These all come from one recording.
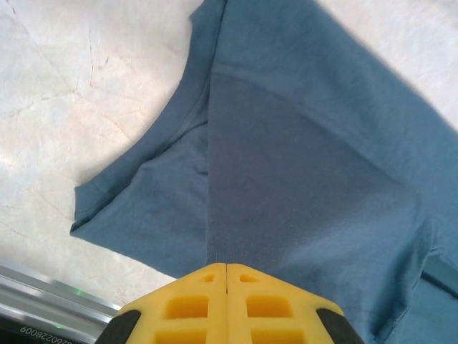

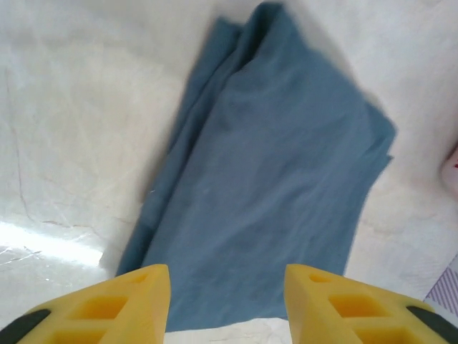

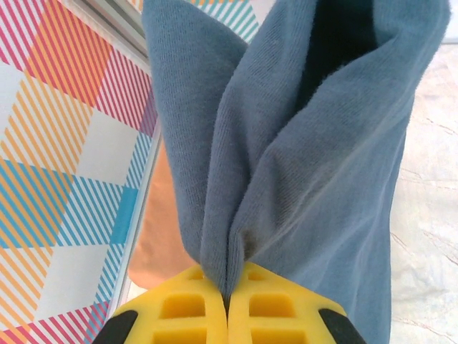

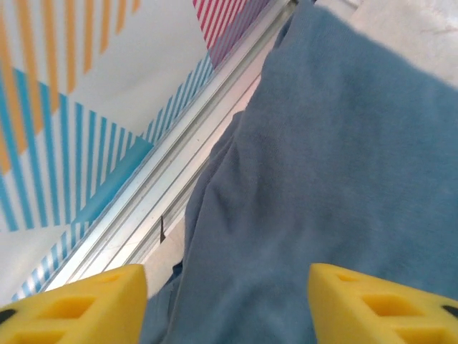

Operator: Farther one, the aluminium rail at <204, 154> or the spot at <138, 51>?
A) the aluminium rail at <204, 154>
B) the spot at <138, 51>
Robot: A
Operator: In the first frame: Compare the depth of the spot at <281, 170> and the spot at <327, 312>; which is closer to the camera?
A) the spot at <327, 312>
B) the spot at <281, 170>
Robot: A
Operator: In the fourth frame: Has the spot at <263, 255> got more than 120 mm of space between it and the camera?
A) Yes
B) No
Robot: A
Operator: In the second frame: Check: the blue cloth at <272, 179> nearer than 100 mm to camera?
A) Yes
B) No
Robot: B
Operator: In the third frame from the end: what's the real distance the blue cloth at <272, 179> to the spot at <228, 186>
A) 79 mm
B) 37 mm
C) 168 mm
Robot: B
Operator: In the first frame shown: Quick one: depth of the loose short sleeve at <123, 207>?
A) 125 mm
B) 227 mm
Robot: B
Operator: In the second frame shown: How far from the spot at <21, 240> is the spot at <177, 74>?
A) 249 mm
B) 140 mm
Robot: B
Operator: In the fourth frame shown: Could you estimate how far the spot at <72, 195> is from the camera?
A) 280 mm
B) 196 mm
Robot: B
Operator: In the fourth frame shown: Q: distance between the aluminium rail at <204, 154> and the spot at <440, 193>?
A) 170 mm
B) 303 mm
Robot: A
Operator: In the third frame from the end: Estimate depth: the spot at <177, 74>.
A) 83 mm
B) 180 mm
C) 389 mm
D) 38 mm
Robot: B
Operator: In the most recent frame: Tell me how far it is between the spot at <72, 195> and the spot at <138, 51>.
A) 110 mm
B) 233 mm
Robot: A
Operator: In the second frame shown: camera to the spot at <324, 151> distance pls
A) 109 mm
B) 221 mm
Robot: B
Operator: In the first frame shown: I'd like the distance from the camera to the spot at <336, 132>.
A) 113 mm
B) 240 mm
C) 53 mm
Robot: B
